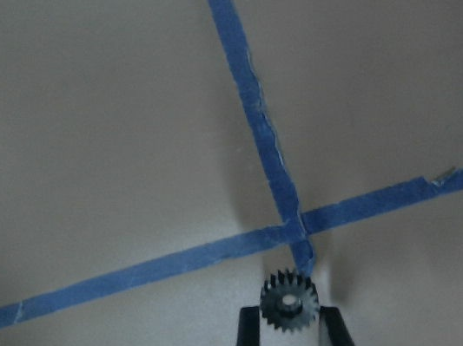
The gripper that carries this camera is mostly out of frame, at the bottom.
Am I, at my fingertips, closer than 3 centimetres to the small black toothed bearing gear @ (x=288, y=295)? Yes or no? yes
